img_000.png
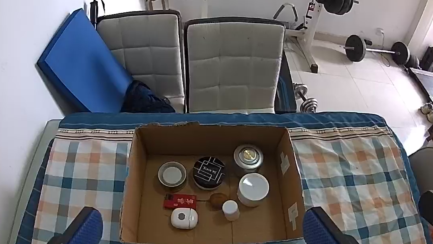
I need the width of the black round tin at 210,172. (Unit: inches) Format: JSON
{"estimate_in": 2.9}
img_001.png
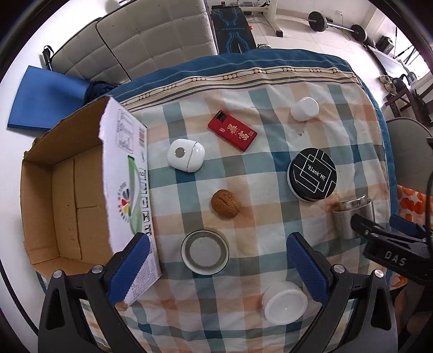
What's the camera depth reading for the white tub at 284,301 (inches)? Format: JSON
{"estimate_in": 7.1}
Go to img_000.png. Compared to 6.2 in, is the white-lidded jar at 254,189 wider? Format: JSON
{"estimate": false}
